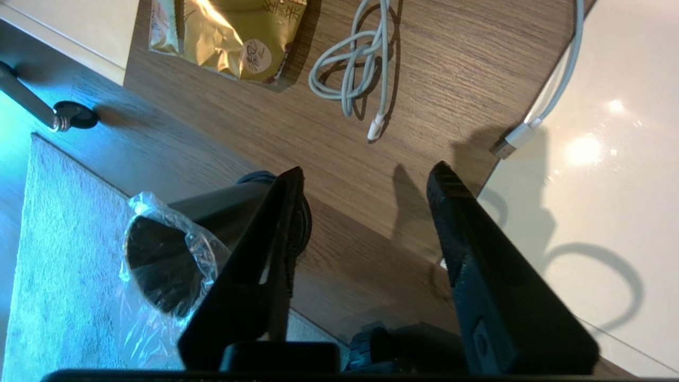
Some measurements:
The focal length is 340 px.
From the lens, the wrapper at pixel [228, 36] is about 25 centimeters away.
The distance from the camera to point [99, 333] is 116 centimeters.
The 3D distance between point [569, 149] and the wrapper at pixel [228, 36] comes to 26 centimeters.
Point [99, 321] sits 115 centimeters from the camera.
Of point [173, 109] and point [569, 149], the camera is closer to point [569, 149].
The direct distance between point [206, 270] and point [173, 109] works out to 25 centimeters.
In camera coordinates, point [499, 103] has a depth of 25 centimeters.
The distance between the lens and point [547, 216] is 26 centimeters.
